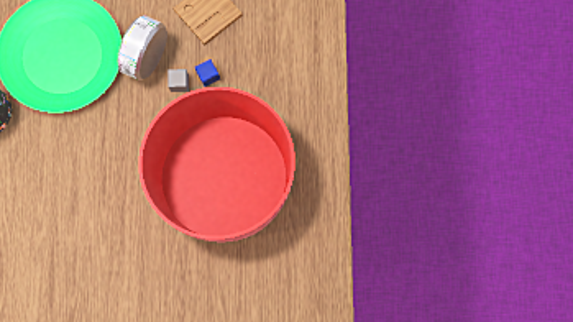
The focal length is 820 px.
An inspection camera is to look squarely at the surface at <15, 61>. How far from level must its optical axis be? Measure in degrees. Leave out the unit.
67
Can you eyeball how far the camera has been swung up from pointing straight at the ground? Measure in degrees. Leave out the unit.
13
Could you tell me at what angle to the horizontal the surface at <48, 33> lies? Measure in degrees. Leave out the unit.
0
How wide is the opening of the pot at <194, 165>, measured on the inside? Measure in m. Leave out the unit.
0.191
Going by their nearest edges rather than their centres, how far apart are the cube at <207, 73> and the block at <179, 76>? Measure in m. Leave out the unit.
0.012
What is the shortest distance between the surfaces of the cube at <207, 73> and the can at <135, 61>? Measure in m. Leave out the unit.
0.055
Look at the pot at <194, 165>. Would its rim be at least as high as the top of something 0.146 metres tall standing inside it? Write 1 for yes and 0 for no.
0
